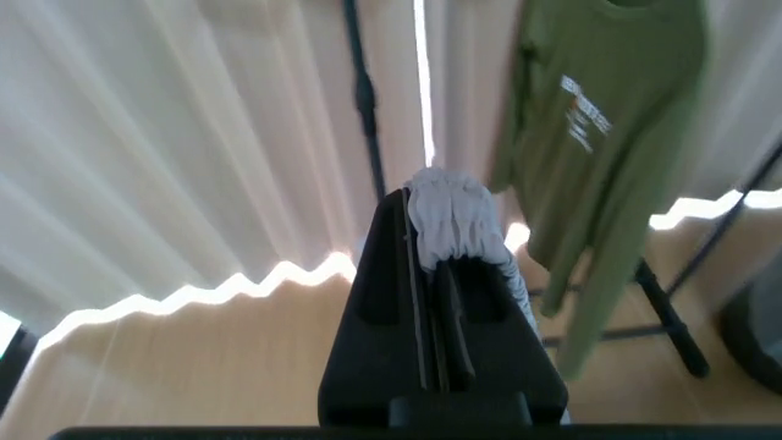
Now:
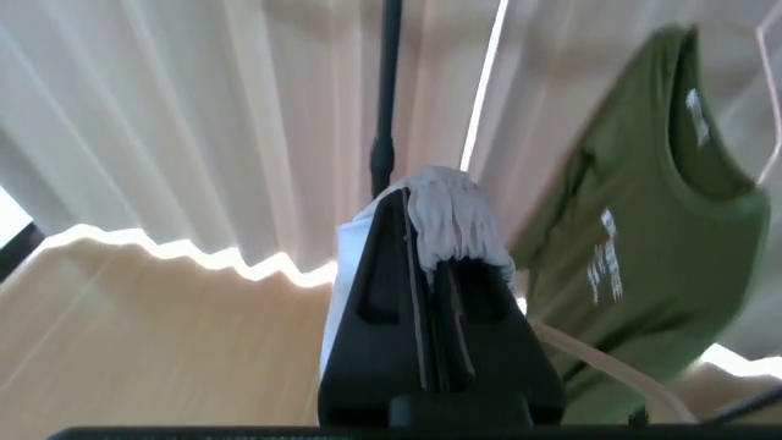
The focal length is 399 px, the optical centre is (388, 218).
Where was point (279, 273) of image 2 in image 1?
[286, 281]
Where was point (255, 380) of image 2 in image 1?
[305, 385]
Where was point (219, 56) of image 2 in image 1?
[172, 75]
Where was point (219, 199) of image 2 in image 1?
[208, 226]
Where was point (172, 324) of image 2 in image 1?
[203, 368]
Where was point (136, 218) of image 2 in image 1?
[132, 283]
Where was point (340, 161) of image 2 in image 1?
[314, 140]
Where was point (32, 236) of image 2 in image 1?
[23, 342]
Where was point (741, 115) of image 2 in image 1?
out of view
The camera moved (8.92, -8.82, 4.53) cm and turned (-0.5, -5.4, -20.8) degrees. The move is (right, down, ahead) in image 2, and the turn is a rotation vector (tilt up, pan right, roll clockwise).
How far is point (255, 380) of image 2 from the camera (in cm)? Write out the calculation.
Same point in image 1: (305, 385)
Lens distortion: small
With the camera's turn undone = (305, 385) rotated by (0.5, 5.4, 20.8) degrees = (291, 345)
Disparity in x = 291 - 255 = 36 px
Pixels from centre = 291 - 388 = -97 px
Depth = (focal length × move right - pixels from centre × move ahead) / disparity = (399 × 8.92 - (-97) × 4.53) / 36 = (3559.08 - (-439.41)) / 36 = 3998.49 / 36 = 111.1 cm
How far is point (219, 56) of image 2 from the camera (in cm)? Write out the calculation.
Same point in image 1: (172, 75)
Lens distortion: small
With the camera's turn undone = (172, 75) rotated by (0.5, 5.4, 20.8) degrees = (279, 18)
Disparity in x = 279 - 219 = 60 px
Pixels from centre = 279 - 388 = -109 px
Depth = (focal length × move right - pixels from centre × move ahead) / disparity = (399 × 8.92 - (-109) × 4.53) / 60 = (3559.08 - (-493.77)) / 60 = 4052.85 / 60 = 67.5 cm
